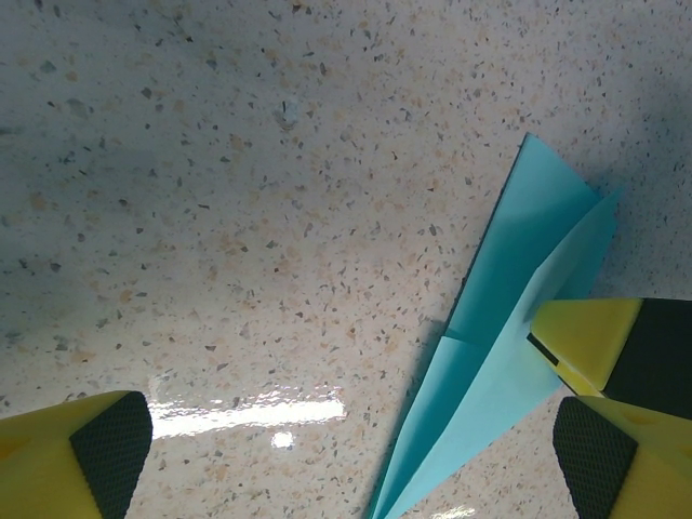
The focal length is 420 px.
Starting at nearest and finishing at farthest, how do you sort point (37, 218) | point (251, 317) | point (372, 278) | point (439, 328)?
1. point (37, 218)
2. point (251, 317)
3. point (372, 278)
4. point (439, 328)

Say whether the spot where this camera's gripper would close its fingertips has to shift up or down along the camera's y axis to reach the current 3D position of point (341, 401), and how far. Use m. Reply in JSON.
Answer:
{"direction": "down", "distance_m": 0.020}

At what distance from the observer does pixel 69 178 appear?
10.7 centimetres

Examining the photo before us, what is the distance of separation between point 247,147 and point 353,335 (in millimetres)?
77

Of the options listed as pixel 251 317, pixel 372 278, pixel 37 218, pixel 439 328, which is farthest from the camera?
pixel 439 328

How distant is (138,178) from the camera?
114mm

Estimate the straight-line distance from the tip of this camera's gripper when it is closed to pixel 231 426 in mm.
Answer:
65

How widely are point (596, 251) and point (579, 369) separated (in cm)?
10.0

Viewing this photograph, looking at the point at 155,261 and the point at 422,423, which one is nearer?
the point at 155,261

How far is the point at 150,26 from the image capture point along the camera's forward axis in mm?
110

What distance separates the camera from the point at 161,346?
12.4 centimetres

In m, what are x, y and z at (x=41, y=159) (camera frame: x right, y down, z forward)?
(-0.075, -0.025, 0.103)

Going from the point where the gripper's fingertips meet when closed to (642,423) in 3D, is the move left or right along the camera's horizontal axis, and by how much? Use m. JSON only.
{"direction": "right", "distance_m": 0.051}

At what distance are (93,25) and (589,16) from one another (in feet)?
0.678

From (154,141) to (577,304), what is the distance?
6.38 inches

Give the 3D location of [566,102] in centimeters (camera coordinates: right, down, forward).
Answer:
(10.4, -7.4, 19.6)

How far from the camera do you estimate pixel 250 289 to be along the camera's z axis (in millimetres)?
135

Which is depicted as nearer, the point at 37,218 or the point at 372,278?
the point at 37,218

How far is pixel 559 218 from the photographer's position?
8.19 inches

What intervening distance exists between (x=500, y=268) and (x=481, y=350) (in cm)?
3.9

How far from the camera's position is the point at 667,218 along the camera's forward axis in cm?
26.3

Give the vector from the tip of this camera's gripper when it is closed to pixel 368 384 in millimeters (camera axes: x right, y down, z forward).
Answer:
(7, 15, 72)

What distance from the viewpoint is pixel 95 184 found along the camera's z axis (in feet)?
0.359

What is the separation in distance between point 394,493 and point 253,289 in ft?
0.371

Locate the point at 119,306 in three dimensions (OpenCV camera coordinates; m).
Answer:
(-0.063, 0.013, 0.117)

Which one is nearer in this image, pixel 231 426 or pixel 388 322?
pixel 231 426

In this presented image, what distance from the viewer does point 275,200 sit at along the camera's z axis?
135mm
